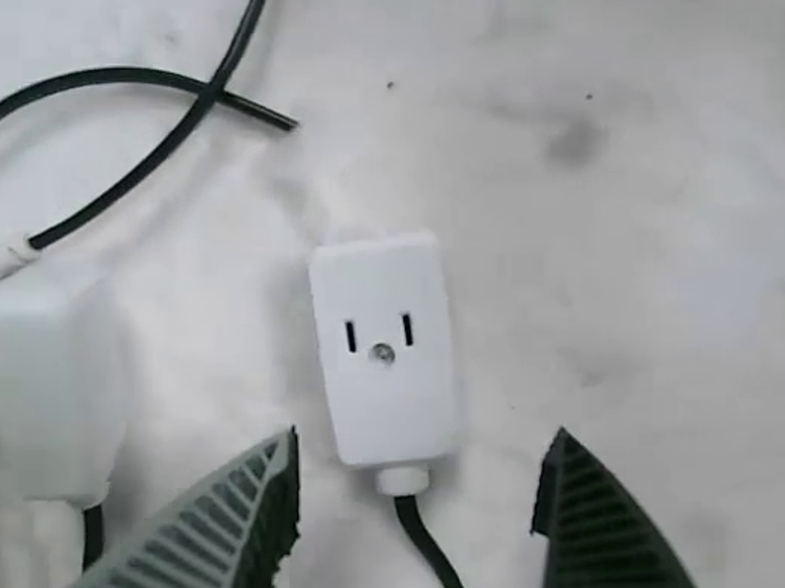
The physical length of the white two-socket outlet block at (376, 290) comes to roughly 0.05 metres.
